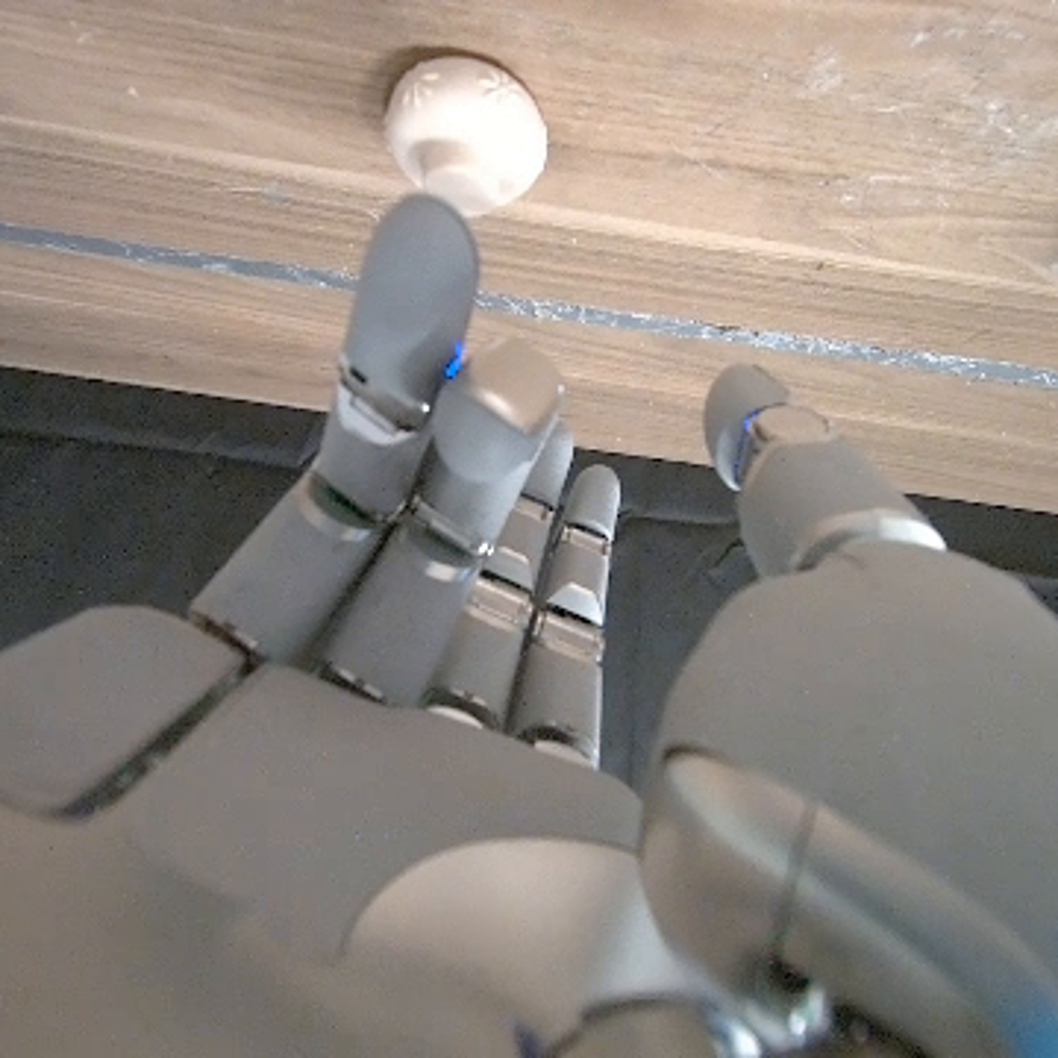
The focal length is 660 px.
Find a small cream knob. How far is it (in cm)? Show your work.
Position in the image: (462, 119)
Endpoints: (392, 96), (541, 171)
Size in the image = √((541 − 392)² + (171 − 96)²) = 167 px
True size ≈ 4.9 cm
Depth = focal length × true size ÷ size in the image = 660 × 4.9 ÷ 167 = 19.4 cm
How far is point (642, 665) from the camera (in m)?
0.575
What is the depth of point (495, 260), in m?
0.297
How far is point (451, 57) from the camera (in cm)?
19.0
